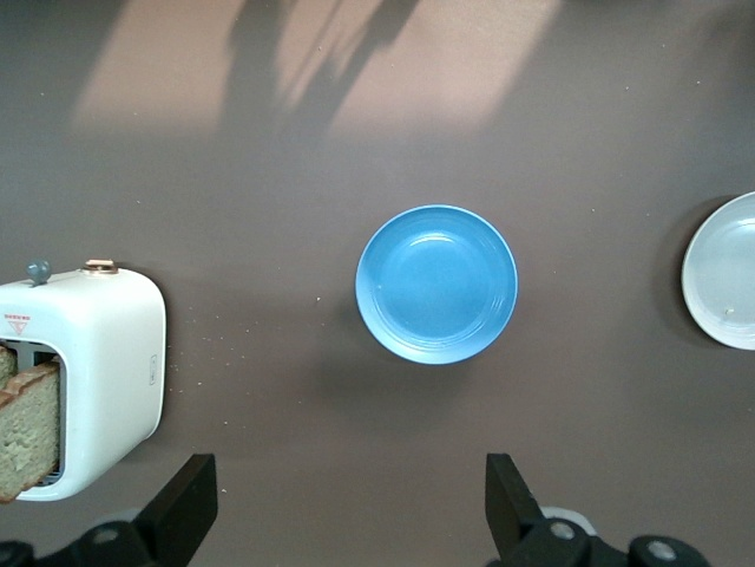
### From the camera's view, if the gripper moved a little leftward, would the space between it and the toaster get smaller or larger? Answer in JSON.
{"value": "smaller"}

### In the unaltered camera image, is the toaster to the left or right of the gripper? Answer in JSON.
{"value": "left"}

